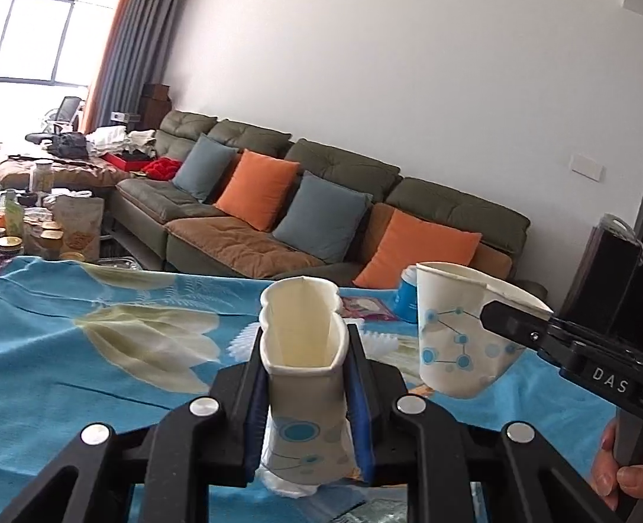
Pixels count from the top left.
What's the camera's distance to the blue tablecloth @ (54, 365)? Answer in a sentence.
The estimated depth of the blue tablecloth @ (54, 365) from the camera is 0.8 feet.
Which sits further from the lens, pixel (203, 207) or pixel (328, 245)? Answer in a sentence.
In terms of distance to the camera, between pixel (328, 245) and pixel (203, 207) the larger belongs to pixel (203, 207).
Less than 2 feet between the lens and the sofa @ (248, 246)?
no
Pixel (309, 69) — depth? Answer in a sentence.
Relative to the camera, pixel (309, 69) sits at a depth of 7.2 feet.
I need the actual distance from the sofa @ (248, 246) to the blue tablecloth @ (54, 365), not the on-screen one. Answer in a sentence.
Going straight from the sofa @ (248, 246) to the blue tablecloth @ (54, 365) covers 4.5 feet.
